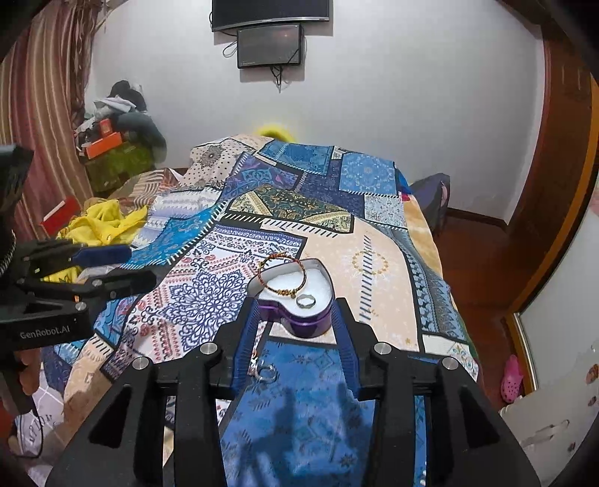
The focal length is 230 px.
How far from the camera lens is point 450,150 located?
1230mm

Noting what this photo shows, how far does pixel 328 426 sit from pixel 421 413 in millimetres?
86

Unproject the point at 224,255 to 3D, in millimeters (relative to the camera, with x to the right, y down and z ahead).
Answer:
(-107, 13, 359)

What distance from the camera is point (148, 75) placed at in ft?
3.729

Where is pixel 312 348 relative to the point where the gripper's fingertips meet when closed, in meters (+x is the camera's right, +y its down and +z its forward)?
(0.019, 0.066, 0.089)

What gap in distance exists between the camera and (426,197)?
125.2cm

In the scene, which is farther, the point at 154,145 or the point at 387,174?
the point at 154,145

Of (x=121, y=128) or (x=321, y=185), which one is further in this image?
(x=121, y=128)

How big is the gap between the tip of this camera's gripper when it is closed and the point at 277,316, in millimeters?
121

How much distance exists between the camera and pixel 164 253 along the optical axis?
332mm

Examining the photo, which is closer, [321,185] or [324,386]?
[324,386]

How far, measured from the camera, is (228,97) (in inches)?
50.10

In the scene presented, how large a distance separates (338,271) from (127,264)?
14.44 inches

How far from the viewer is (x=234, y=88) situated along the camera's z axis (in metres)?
1.225

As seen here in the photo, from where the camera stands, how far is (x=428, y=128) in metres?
1.179

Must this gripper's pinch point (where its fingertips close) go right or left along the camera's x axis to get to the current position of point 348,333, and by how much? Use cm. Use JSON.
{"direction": "right", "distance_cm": 2.2}

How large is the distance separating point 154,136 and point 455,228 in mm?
2418

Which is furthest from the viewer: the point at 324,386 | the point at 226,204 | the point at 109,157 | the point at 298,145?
the point at 109,157

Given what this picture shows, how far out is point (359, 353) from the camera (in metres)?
0.076

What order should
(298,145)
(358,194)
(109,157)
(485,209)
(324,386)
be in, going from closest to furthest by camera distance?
1. (324,386)
2. (358,194)
3. (298,145)
4. (109,157)
5. (485,209)

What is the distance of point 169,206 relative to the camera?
24.78 inches

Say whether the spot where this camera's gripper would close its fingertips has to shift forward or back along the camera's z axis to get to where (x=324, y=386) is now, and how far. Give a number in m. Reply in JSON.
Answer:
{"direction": "forward", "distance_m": 0.052}

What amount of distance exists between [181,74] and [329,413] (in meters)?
1.875

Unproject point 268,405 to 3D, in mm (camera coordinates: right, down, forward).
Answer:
(-21, 141, 171)

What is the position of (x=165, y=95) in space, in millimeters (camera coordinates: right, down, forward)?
(-942, -1134, 1264)

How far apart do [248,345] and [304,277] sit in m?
0.194

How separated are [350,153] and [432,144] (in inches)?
36.32
